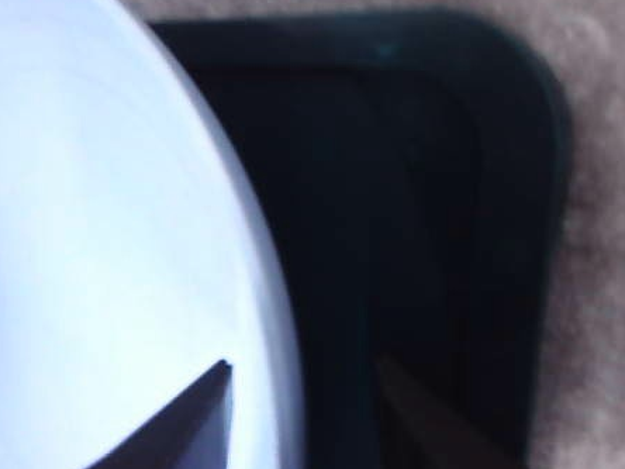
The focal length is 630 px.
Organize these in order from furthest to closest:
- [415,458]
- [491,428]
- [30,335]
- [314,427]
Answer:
[30,335], [314,427], [491,428], [415,458]

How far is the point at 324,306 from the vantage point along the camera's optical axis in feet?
0.432

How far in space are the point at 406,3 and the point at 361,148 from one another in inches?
1.08

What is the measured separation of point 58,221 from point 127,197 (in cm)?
2.9

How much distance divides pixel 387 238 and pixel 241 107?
0.139 feet

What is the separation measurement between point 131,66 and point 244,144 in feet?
0.092

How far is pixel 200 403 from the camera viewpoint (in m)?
0.102

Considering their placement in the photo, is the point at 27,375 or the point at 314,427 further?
the point at 27,375

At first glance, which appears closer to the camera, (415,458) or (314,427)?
(415,458)

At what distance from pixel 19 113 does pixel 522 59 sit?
12.6 centimetres

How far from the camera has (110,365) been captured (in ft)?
0.545

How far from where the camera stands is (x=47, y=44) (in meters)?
0.145

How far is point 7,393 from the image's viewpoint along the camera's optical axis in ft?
0.637

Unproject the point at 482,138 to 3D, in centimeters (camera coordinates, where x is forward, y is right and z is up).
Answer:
(10.7, 2.8, 1.6)

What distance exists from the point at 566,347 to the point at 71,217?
120 millimetres

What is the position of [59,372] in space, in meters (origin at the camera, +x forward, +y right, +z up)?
(0.178, -0.071, -0.039)

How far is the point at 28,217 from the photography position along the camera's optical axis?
0.173 m

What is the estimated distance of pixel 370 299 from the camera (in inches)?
4.96

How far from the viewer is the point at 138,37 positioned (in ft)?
0.344

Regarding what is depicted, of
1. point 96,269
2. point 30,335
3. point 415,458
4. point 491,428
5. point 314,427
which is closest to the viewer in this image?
point 415,458

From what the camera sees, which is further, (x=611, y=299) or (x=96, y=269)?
(x=96, y=269)

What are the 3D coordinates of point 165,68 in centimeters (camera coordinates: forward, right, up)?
(10.3, -2.4, 2.7)

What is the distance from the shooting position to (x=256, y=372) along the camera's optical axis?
0.136m
